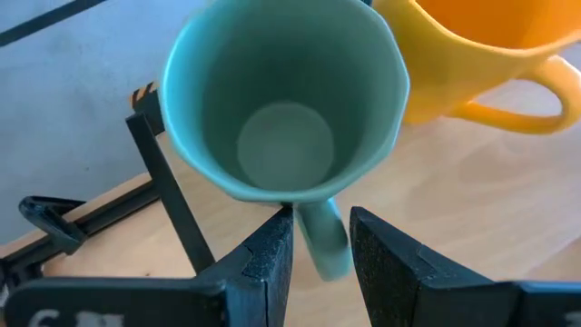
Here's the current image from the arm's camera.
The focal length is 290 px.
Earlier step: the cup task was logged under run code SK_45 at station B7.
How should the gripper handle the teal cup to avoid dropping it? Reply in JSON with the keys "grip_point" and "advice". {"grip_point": "handle", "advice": "Close the fingers firmly but gently on the handle, then lift slowly and keep the cup steady."}
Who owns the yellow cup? I can't tell who owns the yellow cup from the photo.
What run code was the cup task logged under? The cup task was logged under run code SK_45.
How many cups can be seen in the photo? There are two cups in view.
What's the distance to the point at <566, 168> from the camera position? 197mm
